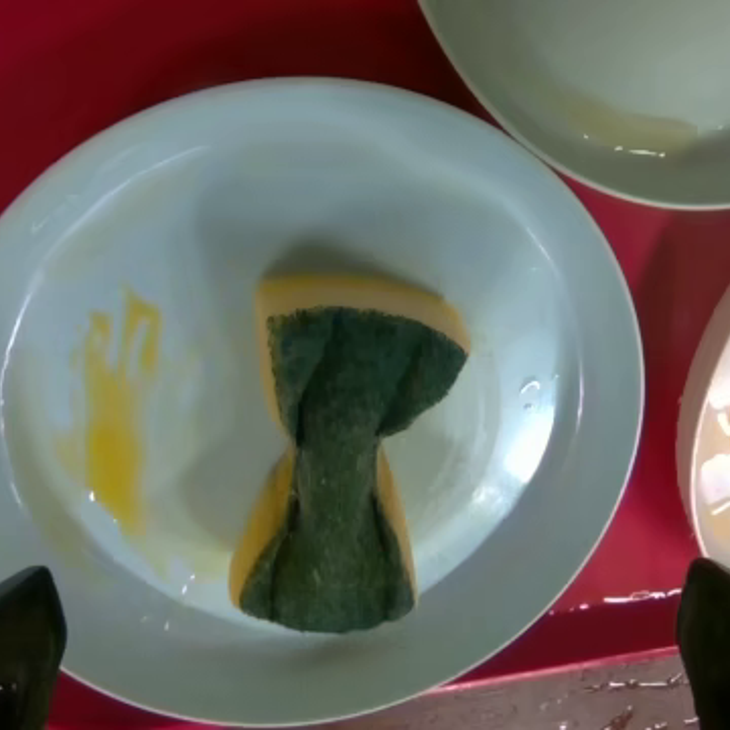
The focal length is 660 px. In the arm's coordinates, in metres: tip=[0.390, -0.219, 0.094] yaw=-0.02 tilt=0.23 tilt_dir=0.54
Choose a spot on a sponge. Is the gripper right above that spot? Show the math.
Sponge: pixel (361, 337)
Where the gripper would land: (317, 417)
Error right in the image ≈ 0.011 m
Error up in the image ≈ 0.019 m
Image right, in the arm's axes = (cos(yaw), sin(yaw)) = (cos(-0.02), sin(-0.02)) = (1.000, -0.020)
Image up, in the arm's axes = (-sin(yaw), cos(yaw)) = (0.020, 1.000)
Move = error right × image right + error up × image up = 0.011 × (1.000, -0.020) + 0.019 × (0.020, 1.000) = (0.011, 0.019) m
New position = tip + move = (0.390, -0.219) + (0.011, 0.019) = (0.401, -0.200) m
Distance to move = √(0.011² + 0.019²) = 0.022 m
Lined up (within 0.02 m)? 0.022 ≥ 0.02, so no
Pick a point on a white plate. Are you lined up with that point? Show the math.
White plate: pixel (303, 173)
Where the gripper would land: (317, 417)
Error right in the image ≈ 0.000 m
Error up in the image ≈ 0.055 m
Image right, in the arm's axes = (cos(yaw), sin(yaw)) = (cos(-0.02), sin(-0.02)) = (1.000, -0.020)
Image up, in the arm's axes = (-sin(yaw), cos(yaw)) = (0.020, 1.000)
Move = error right × image right + error up × image up = 0.000 × (1.000, -0.020) + 0.055 × (0.020, 1.000) = (0.001, 0.055) m
New position = tip + move = (0.390, -0.219) + (0.001, 0.055) = (0.391, -0.164) m
Distance to move = √(0.001² + 0.055²) = 0.055 m
Lined up (within 0.02 m)? 0.055 ≥ 0.02, so no
